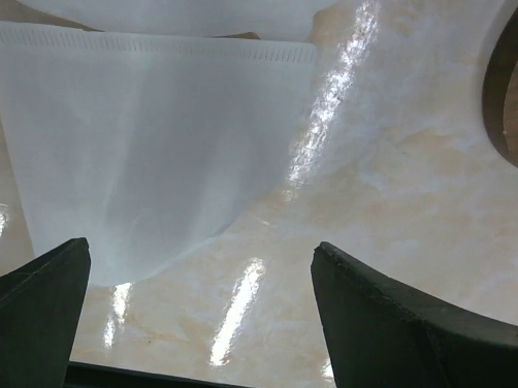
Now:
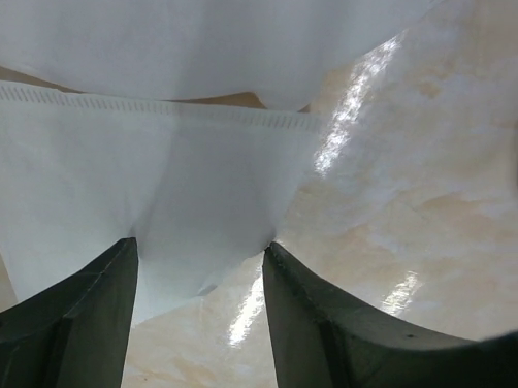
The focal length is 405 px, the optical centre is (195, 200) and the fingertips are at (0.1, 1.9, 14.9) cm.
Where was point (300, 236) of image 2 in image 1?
[298, 176]
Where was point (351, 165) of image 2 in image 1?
[340, 103]
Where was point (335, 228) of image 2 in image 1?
[328, 167]
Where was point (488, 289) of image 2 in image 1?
[462, 225]
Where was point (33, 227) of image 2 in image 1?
[49, 176]
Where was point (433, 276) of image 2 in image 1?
[415, 213]
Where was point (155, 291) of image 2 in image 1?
[157, 245]
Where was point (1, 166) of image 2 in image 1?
[22, 113]
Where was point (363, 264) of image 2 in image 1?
[354, 203]
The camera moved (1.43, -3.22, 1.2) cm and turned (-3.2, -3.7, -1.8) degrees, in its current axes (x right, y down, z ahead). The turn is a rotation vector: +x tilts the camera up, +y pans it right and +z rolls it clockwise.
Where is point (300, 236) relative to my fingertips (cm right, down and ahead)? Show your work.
Same point in image 1: (298, 176)
Lens distortion: small
Without the rotation = (298, 176) rotated by (3.2, 3.7, 1.8) degrees = (328, 156)
Disparity in y = 156 − 236 = -80 px
Pixels from centre = 156 − 200 = -44 px
Depth = (focal length × move down − pixels from centre × move ahead) / disparity = (405 × (-3.22) − (-44) × 1.2) / (-80) = (-1304.1 − (-52.8)) / (-80) = -1251.3 / (-80) = 15.6 cm
Right of the camera = (x − centre x) × depth / focal length = (300 − 195) × 15.6 / 405 = 4.0 cm
Down from the camera = (y − centre y) × depth / focal length = (236 − 200) × 15.6 / 405 = 1.4 cm
Offset = (right, down, depth) − fingertips = (4.0, 1.4, 15.6) − (0.1, 1.9, 14.9) = (3.9, -0.5, 0.7) cm
Between the fingers? maybe
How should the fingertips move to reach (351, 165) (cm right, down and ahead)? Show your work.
Same point in image 1: (340, 103)
Lens distortion: small
Without the rotation = (340, 103) rotated by (3.2, 3.7, 1.8) degrees = (376, 81)
Disparity in y = 81 − 165 = -84 px
Pixels from centre = 81 − 200 = -119 px
Depth = (focal length × move down − pixels from centre × move ahead) / disparity = (405 × (-3.22) − (-119) × 1.2) / (-84) = (-1304.1 − (-142.8)) / (-84) = -1161.3 / (-84) = 13.8 cm
Right of the camera = (x − centre x) × depth / focal length = (351 − 195) × 13.8 / 405 = 5.3 cm
Down from the camera = (y − centre y) × depth / focal length = (165 − 200) × 13.8 / 405 = -1.2 cm
Offset = (right, down, depth) − fingertips = (5.3, -1.2, 13.8) − (0.1, 1.9, 14.9) = (5.2, -3.1, -1.1) cm
Between the fingers? no
